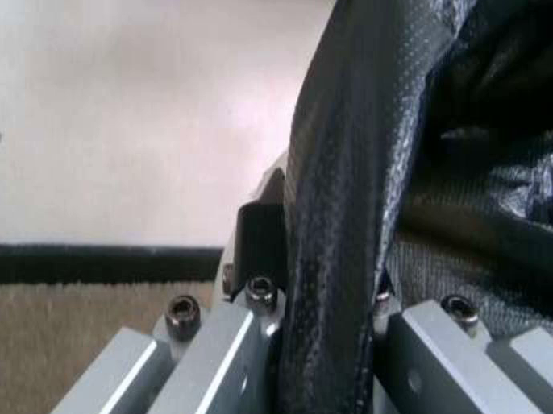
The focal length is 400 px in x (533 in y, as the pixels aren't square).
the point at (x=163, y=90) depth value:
380 millimeters
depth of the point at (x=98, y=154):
396 millimeters
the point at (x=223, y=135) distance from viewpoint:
442 millimeters
